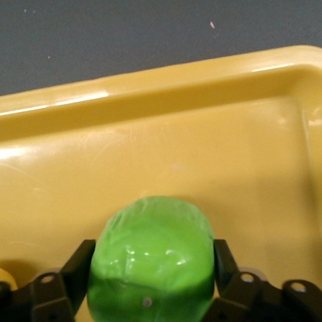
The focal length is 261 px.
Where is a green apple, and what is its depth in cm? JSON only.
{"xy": [151, 258], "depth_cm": 12.0}
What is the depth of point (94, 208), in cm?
17.7
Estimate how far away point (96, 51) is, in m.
0.178
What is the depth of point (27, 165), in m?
0.179
